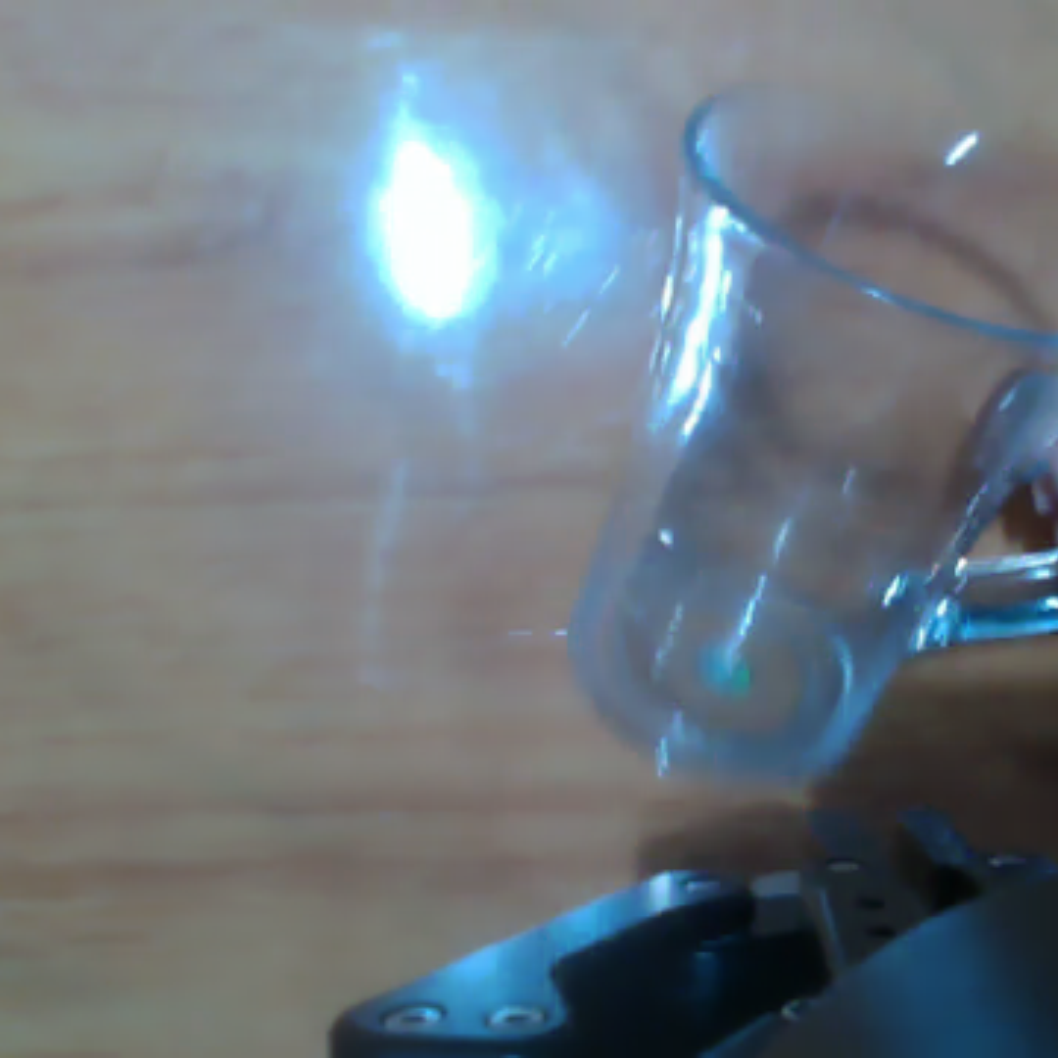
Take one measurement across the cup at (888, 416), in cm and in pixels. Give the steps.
Actual size ≈ 17.4 cm
Endpoints: (805, 777), (957, 119)
Size in pixels = √((957 − 805)² + (777 − 119)²) = 675 px
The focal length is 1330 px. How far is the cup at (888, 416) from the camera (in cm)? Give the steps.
Depth = focal length × actual size / size in pixels = 1330 × 17.4 / 675 = 34.3 cm
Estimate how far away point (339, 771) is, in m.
0.344
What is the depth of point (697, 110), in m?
0.335
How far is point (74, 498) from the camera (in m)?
0.337
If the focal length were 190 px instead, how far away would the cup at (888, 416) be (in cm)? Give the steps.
Depth = focal length × actual size / size in pixels = 190 × 17.4 / 675 = 4.9 cm
